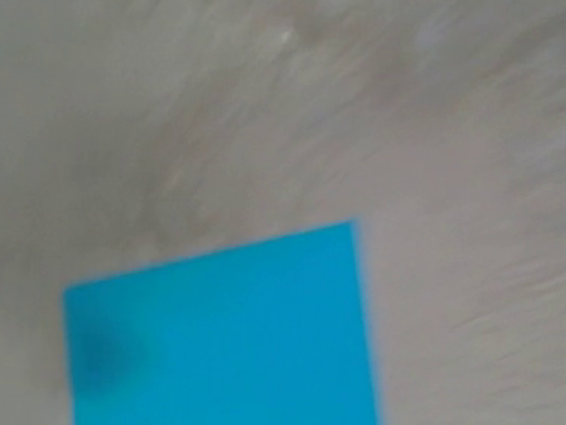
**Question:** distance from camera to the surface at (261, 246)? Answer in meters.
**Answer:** 0.260

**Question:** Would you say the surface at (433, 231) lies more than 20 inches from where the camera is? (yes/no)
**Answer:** no

